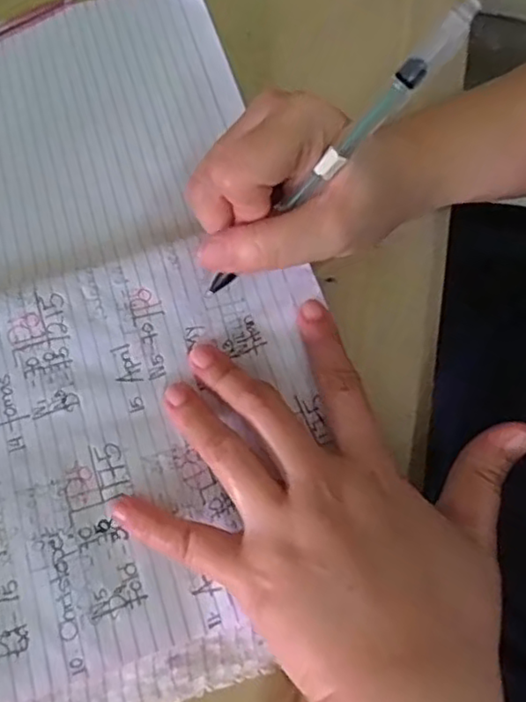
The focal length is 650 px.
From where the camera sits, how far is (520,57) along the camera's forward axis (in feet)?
4.11

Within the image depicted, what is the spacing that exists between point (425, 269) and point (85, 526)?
20.9cm

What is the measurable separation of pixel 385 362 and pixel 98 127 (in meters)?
0.21

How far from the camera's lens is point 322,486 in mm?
262

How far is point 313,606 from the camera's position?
242 millimetres

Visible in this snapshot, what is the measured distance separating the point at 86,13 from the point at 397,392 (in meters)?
0.29

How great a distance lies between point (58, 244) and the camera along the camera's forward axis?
0.33 metres

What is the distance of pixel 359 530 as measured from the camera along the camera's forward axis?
251mm

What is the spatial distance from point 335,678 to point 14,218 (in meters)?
0.26

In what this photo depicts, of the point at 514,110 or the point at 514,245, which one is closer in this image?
the point at 514,110

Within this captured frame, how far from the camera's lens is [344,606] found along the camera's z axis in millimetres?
238

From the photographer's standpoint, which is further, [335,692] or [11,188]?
[11,188]

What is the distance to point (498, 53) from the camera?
126.2cm

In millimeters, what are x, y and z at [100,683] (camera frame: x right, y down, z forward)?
(-65, 130, 268)

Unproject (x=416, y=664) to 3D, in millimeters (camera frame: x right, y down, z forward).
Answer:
(48, 99, 225)

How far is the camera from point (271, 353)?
1.040 feet

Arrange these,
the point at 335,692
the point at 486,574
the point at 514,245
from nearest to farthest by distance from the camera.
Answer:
the point at 335,692, the point at 486,574, the point at 514,245

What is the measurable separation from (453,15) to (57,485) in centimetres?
24.6

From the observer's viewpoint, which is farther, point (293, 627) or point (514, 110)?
point (514, 110)

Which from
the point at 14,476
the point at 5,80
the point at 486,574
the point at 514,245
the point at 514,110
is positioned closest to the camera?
the point at 486,574

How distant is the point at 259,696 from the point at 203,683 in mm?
23

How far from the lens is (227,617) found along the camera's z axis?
276 millimetres

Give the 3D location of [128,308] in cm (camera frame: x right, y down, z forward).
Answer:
(-6.6, -2.2, 31.3)
